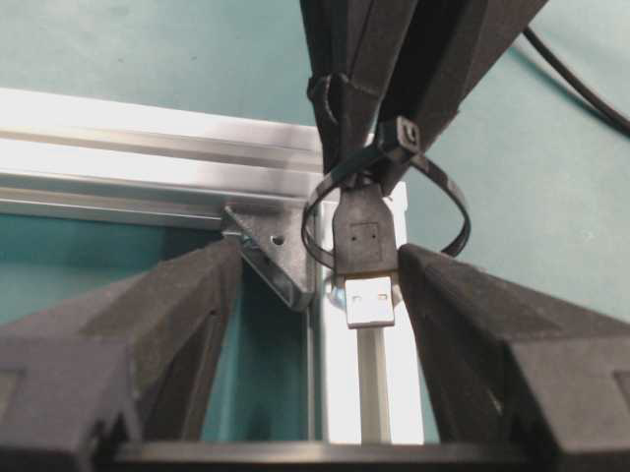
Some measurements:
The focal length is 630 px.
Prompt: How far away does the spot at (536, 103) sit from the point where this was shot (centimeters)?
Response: 28.5

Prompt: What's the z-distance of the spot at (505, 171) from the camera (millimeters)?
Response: 263

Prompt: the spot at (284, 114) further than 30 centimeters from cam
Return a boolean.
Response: False

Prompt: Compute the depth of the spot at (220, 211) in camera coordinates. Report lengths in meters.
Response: 0.206

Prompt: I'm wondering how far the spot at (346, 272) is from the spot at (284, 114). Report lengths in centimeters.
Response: 11.5

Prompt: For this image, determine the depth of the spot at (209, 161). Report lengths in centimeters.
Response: 20.1

